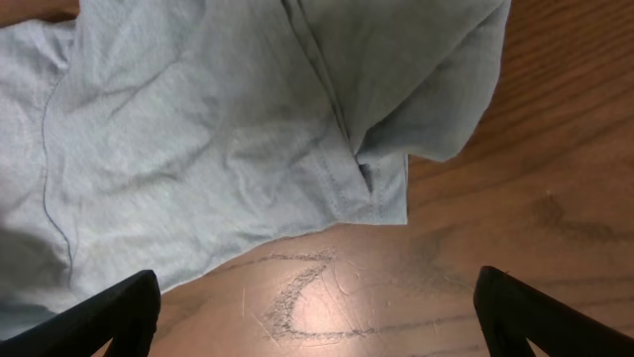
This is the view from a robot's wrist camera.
Input: what in-plane offset gets the end effector aligned with the garment at pixel x=216, y=122 in the wrist cam view
Output: 0.060 m left; 0.021 m up
Input: How far in the gripper's pointing direction does the garment at pixel x=216, y=122 lie beyond the fingertips?
Output: 0.118 m
